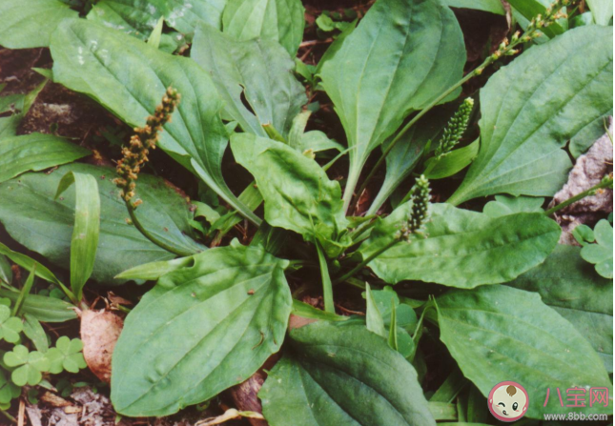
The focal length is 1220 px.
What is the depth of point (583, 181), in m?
0.68
